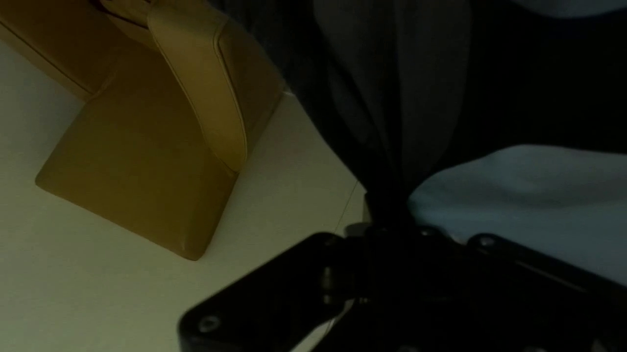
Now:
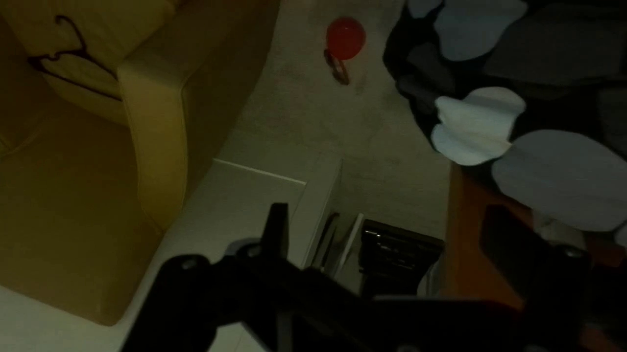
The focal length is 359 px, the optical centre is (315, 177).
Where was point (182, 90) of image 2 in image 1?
[220, 40]
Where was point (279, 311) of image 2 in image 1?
on the gripper
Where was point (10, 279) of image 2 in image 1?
[110, 215]
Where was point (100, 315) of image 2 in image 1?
[184, 251]
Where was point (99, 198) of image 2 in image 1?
[173, 142]
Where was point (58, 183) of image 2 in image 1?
[136, 127]
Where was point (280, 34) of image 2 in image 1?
out of view
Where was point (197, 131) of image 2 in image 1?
[248, 81]
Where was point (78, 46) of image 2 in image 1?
out of view
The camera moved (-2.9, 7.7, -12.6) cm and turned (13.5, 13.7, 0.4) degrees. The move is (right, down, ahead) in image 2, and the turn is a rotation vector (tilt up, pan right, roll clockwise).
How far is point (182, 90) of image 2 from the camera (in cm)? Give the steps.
In image 1: (220, 40)
Lens distortion: small
Corrected for the turn = (220, 40) rotated by (-13.5, -13.7, -0.4) degrees = (128, 123)
Shift in x = 128 - 182 = -54 px
Pixels from centre = 128 - 315 = -187 px
Depth = (focal length * move right - pixels from centre * move ahead) / shift = (359 * (-2.9) - (-187) * (-12.6)) / (-54) = (-1041.1 - 2356.2) / (-54) = -3397.3 / (-54) = 62.9 cm
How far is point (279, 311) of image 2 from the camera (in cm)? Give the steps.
In image 1: it moves with the camera, so can't triangulate
Estimated depth: about 9.6 cm
